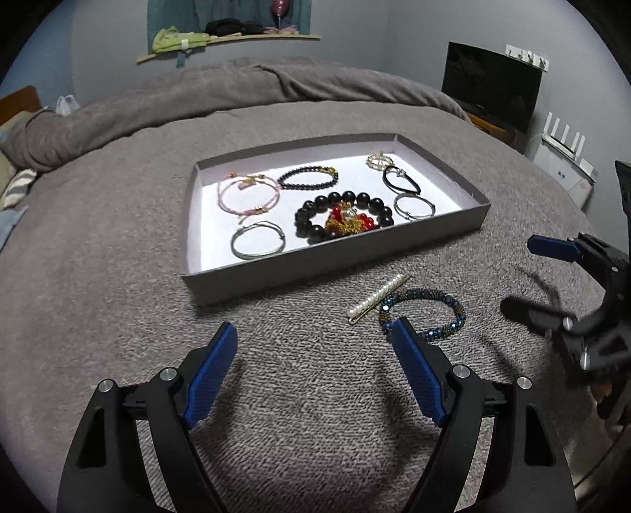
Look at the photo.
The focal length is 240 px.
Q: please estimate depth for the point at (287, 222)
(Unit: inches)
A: 8.9in
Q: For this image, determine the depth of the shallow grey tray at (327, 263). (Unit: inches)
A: 6.7in
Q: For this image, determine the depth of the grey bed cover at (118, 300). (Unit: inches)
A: 6.2in
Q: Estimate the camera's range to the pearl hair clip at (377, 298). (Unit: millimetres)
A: 168mm
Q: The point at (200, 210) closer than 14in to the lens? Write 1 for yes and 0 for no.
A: 1
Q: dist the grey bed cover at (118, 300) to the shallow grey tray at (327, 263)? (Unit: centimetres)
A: 18.2cm
